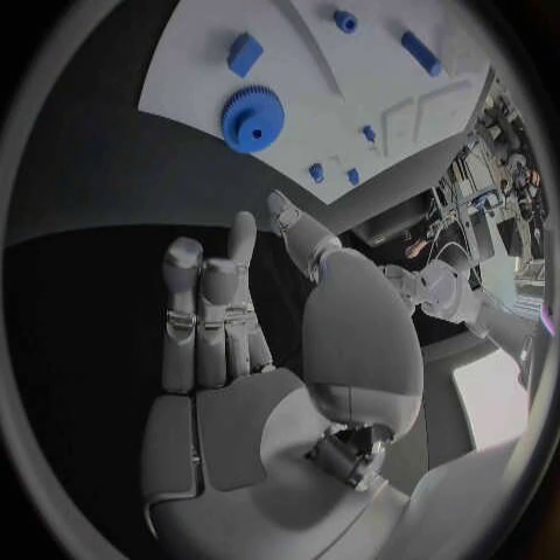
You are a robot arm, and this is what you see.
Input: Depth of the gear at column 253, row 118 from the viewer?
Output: 10.3cm.
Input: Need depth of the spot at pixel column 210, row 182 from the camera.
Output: 19.1cm.
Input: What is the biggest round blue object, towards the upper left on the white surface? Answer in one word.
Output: Gear
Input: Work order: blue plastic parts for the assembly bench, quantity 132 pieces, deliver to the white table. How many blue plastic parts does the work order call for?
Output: 132 pieces
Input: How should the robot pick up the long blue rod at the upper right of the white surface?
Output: Grip it gently across the middle from both sides so that it doesn't roll away.
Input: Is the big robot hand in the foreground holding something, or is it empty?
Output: The hand is empty.
